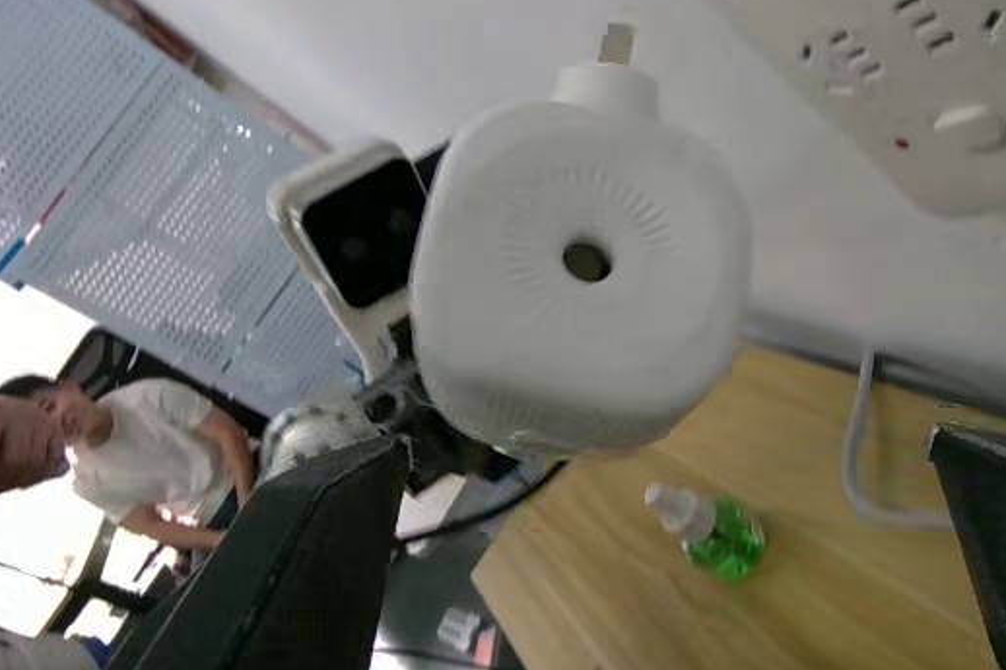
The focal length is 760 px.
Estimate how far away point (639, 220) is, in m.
0.123
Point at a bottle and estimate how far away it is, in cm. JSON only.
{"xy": [721, 540], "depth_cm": 43.3}
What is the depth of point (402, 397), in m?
0.241
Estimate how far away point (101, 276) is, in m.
1.107
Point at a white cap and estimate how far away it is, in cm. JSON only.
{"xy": [688, 517], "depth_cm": 41.7}
